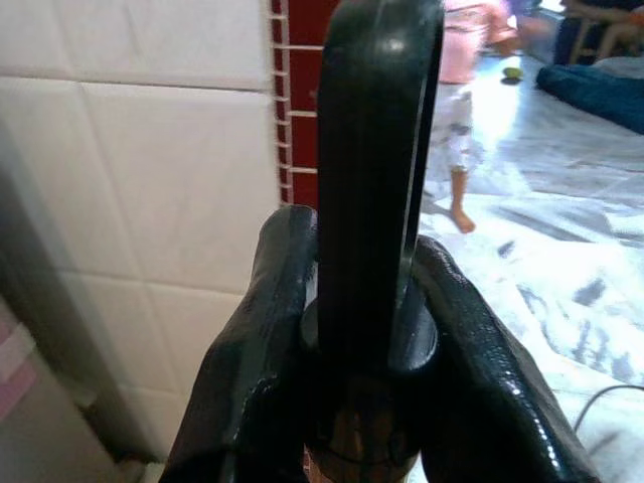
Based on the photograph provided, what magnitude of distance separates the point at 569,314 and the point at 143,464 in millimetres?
1064

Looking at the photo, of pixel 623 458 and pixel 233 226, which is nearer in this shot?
pixel 233 226

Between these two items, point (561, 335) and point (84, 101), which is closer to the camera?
point (84, 101)

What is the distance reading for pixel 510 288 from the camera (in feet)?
3.810

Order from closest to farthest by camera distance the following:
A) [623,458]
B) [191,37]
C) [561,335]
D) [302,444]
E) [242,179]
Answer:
[302,444] < [191,37] < [242,179] < [623,458] < [561,335]

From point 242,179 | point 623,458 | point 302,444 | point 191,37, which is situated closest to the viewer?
point 302,444

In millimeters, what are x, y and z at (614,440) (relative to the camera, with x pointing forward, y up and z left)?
(843, -413, -600)

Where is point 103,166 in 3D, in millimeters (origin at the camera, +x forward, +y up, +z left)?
(369, 67, 200)

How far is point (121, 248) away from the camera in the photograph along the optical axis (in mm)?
429

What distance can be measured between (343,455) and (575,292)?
130.0cm

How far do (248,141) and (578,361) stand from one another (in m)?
1.004

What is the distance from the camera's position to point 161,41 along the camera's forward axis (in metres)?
0.290

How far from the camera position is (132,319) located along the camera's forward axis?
49.8 centimetres

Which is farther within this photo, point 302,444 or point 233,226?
point 233,226

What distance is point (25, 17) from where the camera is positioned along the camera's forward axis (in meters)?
0.299

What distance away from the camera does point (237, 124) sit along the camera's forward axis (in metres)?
0.317

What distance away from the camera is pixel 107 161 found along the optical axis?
0.364 m

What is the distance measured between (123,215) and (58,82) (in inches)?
5.03

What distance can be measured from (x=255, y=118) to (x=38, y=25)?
17.0cm

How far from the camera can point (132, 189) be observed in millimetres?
379

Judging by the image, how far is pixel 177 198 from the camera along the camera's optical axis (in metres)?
0.374

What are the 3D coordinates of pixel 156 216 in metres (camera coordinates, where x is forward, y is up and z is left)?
(0.392, 0.023, 0.161)

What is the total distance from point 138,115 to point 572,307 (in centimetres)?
116.8
